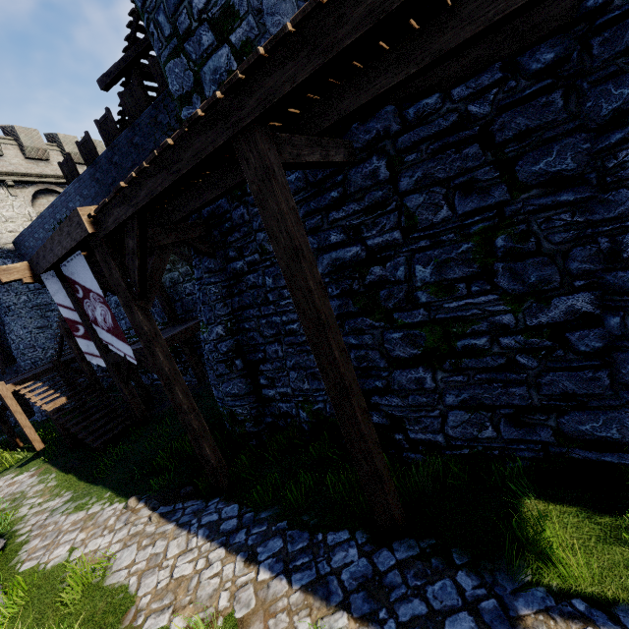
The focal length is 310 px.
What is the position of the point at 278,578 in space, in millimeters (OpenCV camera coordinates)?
(-505, 3717, 4430)

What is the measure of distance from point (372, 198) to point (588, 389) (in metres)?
3.99

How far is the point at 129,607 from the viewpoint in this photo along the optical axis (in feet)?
15.6

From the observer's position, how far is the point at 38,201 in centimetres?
2031

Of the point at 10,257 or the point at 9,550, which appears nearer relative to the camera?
the point at 9,550

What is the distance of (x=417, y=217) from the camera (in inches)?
189

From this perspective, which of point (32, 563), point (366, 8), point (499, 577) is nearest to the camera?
point (366, 8)

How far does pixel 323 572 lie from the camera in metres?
4.28

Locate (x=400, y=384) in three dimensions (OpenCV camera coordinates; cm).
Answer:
(148, 121, 543)

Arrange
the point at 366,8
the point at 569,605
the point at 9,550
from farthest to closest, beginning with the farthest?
1. the point at 9,550
2. the point at 569,605
3. the point at 366,8

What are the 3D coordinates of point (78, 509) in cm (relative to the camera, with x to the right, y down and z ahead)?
(-580, 478, 771)

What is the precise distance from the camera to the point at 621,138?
3422 mm

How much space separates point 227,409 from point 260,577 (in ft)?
13.2

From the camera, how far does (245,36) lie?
571 centimetres

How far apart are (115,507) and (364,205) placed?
8457 millimetres

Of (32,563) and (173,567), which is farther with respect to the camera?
(32,563)

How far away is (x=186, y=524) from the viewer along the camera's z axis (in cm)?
597

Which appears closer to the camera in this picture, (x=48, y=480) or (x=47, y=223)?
(x=48, y=480)

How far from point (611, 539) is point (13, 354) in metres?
25.1

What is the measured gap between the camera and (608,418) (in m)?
4.03

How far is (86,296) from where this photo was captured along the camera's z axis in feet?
24.1

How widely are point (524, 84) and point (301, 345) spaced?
17.4 feet

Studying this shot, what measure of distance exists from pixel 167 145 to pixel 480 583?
244 inches
